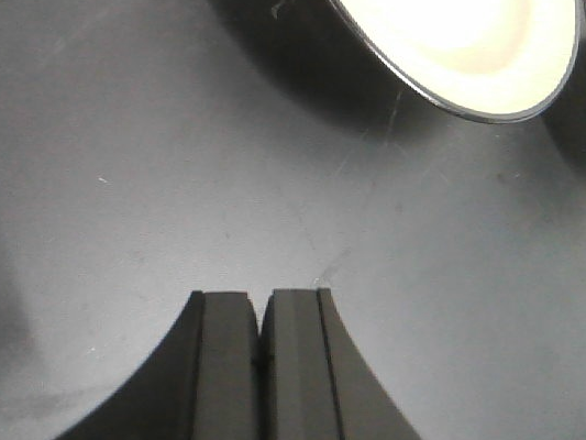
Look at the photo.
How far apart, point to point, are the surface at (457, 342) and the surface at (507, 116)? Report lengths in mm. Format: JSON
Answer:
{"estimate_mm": 123}
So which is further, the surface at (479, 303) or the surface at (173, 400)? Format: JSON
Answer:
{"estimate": "surface at (479, 303)"}
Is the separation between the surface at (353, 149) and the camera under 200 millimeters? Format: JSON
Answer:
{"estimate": false}
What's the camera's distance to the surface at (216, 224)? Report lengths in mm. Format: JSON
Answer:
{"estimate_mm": 234}
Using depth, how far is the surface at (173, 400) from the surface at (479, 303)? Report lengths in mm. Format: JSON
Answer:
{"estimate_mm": 270}
